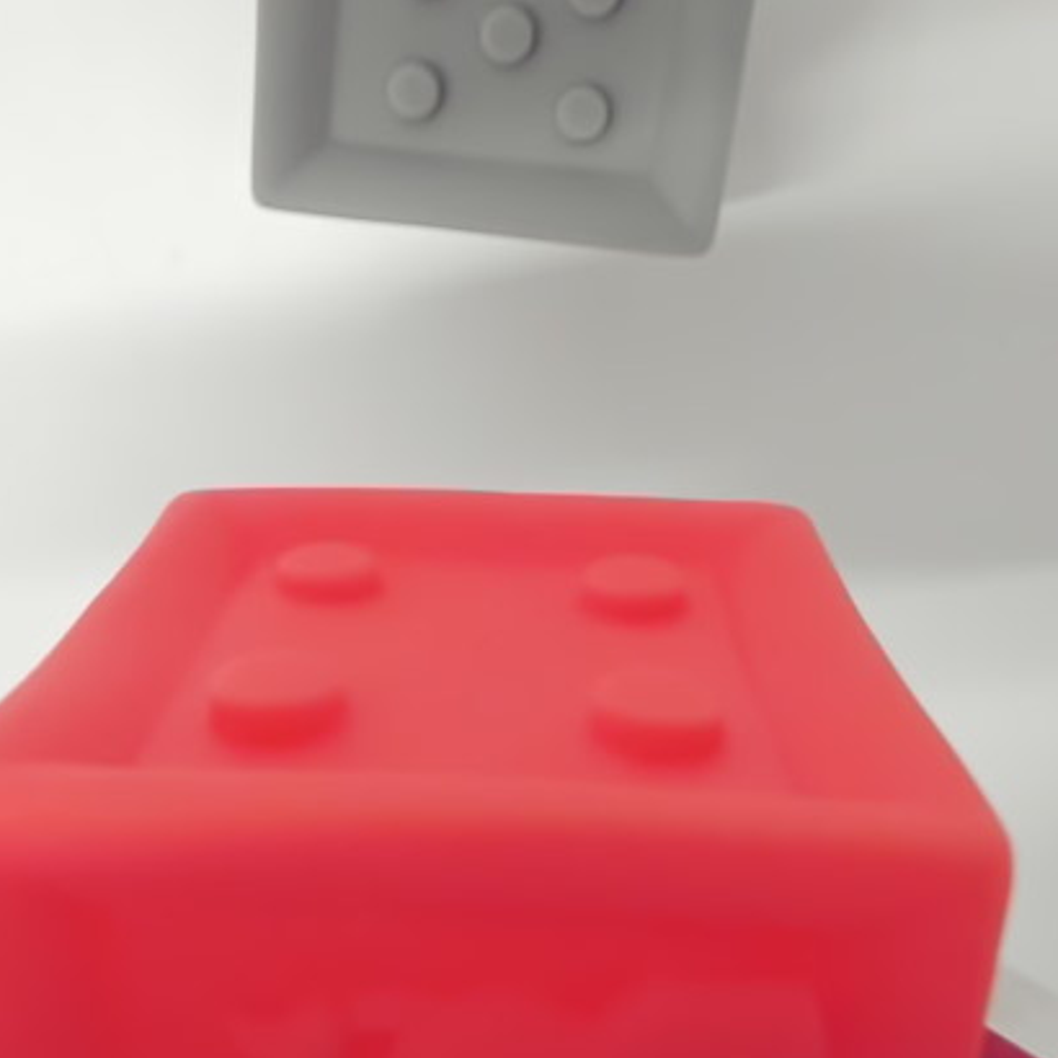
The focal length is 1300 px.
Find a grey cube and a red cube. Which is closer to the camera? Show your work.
Grey cube: pixel (478, 68), depth: about 15.0 cm
Red cube: pixel (698, 899), depth: about 6.8 cm
Comparison: 6.8 < 15.0
Closer: red cube
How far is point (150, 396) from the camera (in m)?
0.215
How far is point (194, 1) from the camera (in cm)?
19.8
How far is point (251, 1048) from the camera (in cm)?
7.2
